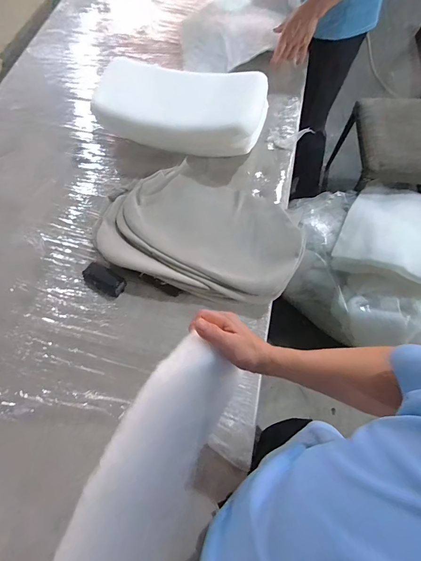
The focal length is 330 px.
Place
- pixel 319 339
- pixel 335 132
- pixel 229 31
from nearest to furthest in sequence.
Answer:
1. pixel 229 31
2. pixel 319 339
3. pixel 335 132

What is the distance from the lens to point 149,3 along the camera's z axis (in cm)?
133.1

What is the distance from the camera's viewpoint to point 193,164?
94.6 cm

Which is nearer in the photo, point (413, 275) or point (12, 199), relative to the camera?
point (12, 199)

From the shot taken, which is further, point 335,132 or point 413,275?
point 335,132

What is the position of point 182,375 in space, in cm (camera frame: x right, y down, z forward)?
(-4.1, 13.5, 46.6)

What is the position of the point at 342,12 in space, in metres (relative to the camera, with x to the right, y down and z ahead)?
(0.459, -0.934, 1.139)

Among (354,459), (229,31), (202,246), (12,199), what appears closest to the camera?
(354,459)

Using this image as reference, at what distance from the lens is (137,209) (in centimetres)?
82.4

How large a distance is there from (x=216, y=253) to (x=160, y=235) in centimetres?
14.6

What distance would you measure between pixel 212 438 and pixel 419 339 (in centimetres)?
88.7

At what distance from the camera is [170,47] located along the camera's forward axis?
1.174m

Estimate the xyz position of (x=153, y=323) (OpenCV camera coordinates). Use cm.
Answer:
(-13.3, 9.9, 75.8)

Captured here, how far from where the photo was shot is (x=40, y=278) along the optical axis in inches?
32.32

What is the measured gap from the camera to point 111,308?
0.774 meters

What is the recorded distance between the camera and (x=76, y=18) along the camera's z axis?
4.239 feet

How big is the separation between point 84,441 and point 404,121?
1.694 m

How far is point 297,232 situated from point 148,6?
122.4 centimetres

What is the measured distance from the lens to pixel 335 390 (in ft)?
1.524

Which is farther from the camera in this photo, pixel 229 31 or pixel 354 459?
pixel 229 31

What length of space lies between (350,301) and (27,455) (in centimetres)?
107.2

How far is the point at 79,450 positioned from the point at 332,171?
5.968ft

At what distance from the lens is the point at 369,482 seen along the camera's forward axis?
0.784 ft
